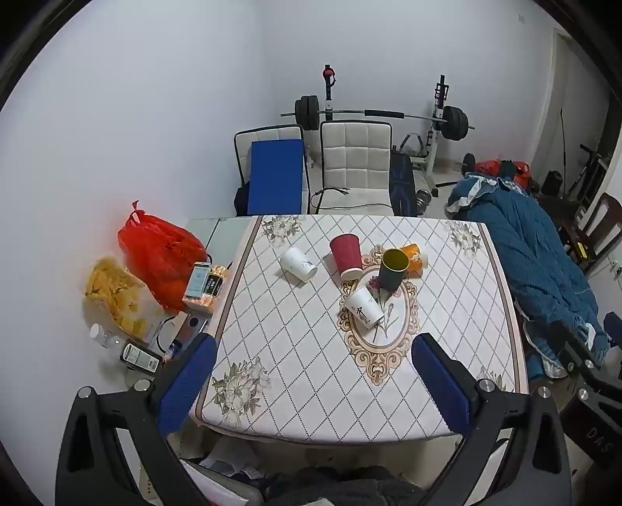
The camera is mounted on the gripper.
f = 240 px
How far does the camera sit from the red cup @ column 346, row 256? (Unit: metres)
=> 0.623 m
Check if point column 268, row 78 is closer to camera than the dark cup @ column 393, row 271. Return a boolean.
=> false
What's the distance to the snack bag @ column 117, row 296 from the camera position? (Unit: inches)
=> 17.5 in
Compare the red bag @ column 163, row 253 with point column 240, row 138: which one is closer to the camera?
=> the red bag @ column 163, row 253
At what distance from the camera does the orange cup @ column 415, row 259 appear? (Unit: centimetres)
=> 59.7 cm
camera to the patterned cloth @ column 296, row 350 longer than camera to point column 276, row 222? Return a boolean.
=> false
